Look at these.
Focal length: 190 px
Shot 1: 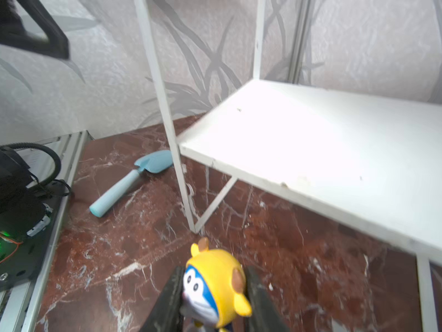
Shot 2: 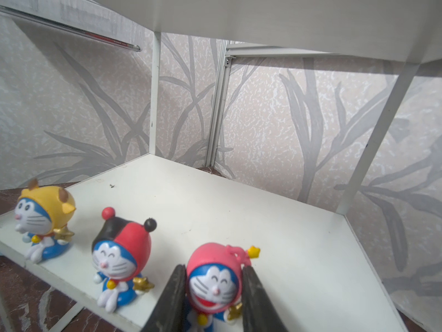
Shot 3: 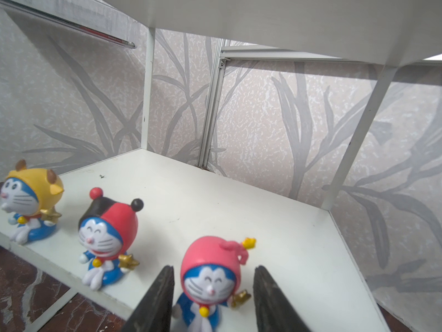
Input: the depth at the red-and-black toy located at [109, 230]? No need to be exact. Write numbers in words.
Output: Nine centimetres
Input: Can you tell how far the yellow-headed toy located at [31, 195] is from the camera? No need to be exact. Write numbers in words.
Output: Ten centimetres
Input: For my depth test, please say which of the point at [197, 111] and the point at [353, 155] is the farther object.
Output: The point at [197, 111]
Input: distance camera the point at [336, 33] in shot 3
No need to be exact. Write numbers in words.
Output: Fifteen centimetres
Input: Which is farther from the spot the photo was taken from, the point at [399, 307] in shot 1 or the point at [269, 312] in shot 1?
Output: The point at [399, 307] in shot 1
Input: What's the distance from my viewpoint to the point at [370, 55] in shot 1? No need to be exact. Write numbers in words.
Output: Forty-eight centimetres
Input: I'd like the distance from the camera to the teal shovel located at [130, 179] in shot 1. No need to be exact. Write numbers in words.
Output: Thirty-six centimetres
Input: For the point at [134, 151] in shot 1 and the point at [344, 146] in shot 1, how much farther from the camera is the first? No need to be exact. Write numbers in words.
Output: Twenty-nine centimetres
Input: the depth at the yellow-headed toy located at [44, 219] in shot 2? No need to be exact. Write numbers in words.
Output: Ten centimetres
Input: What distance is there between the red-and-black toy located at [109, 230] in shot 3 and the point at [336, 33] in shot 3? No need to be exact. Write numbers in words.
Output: Twenty centimetres
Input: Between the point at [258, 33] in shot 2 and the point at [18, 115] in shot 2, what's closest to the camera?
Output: The point at [258, 33] in shot 2
